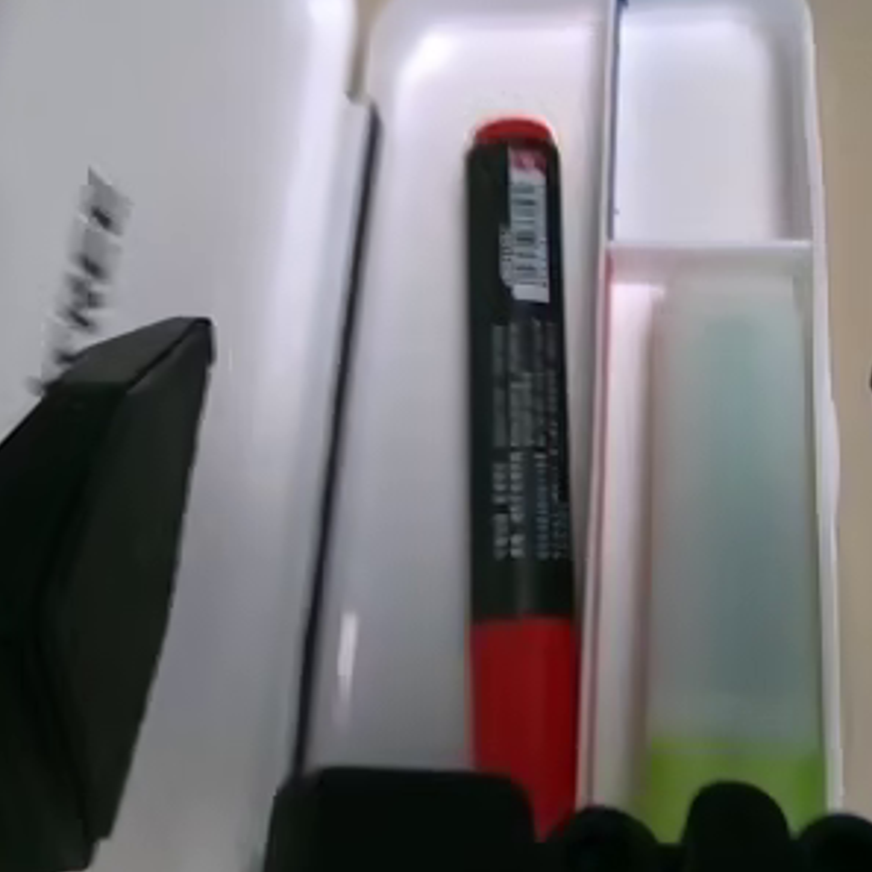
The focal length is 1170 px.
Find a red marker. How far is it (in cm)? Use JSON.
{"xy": [521, 471], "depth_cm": 19.3}
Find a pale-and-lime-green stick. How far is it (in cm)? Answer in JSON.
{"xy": [732, 541], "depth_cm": 19.2}
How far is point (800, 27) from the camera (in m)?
0.23
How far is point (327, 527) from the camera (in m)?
0.21
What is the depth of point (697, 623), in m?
0.19
